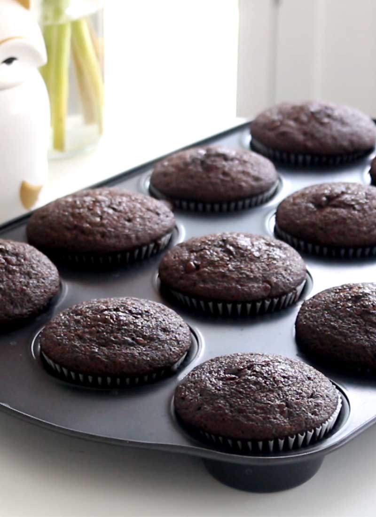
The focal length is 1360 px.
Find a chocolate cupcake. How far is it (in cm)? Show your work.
Location: (256, 403)
Opposite edges: (174, 399), (340, 406)
Span in pixels = sqrt((340 - 174)**2 + (406 - 399)**2) = 166 px
Actual span ~ 7.3 cm
Distance = focal length * actual span / span in pixels = 1360 * 7.3 / 166 = 59.8 cm
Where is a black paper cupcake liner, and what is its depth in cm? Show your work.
Location: (270, 443)
Opposite edges: (191, 434), (332, 428)
Span in pixels = sqrt((332 - 191)**2 + (434 - 428)**2) = 141 px
Actual span ~ 6.1 cm
Distance = focal length * actual span / span in pixels = 1360 * 6.1 / 141 = 58.8 cm
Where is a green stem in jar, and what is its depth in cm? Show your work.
Location: (60, 82)
Opposite edges: (58, 150), (62, 24)
Span in pixels = sqrt((62 - 58)**2 + (150 - 24)**2) = 126 px
Actual span ~ 8.4 cm
Distance = focal length * actual span / span in pixels = 1360 * 8.4 / 126 = 90.7 cm
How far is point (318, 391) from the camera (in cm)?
60.5
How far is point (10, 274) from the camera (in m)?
0.69
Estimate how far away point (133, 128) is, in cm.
102.9
